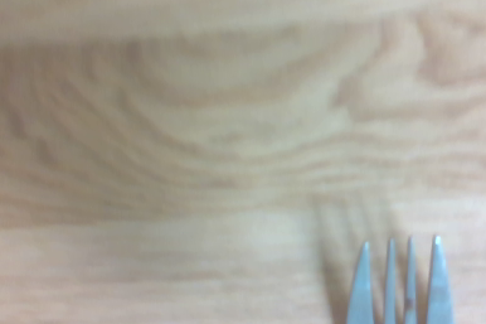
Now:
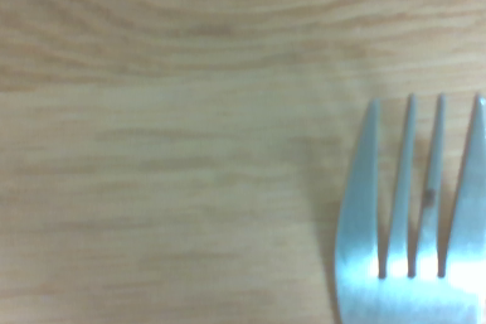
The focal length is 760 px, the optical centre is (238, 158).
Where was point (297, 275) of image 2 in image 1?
out of view
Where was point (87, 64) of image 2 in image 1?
[134, 207]
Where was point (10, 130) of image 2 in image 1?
[79, 252]
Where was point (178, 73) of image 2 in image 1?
[197, 213]
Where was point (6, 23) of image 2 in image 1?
[79, 178]
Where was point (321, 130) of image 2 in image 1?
[297, 255]
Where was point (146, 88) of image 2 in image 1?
[175, 224]
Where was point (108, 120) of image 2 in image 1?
[148, 245]
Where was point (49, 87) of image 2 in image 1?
[107, 222]
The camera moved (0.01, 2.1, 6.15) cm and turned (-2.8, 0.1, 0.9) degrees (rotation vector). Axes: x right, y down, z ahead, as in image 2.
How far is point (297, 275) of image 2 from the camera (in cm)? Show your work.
In image 1: out of view, so can't triangulate
Depth by eye ≈ 14.4 cm
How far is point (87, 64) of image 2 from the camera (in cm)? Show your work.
In image 1: (134, 207)
Lens distortion: small
With the camera's turn undone = (134, 207) rotated by (2.8, -0.1, -0.9) degrees = (133, 171)
Parallax in y = 171 - 64 = 107 px
Pixels from centre = 171 - 158 = 13 px
Depth = (focal length * move down - pixels from centre * move ahead) / parallax = (760 * 2.1 - 13 * 6.15) / 107 = (1596 - 79.95) / 107 = 1516.05 / 107 = 14.2 cm
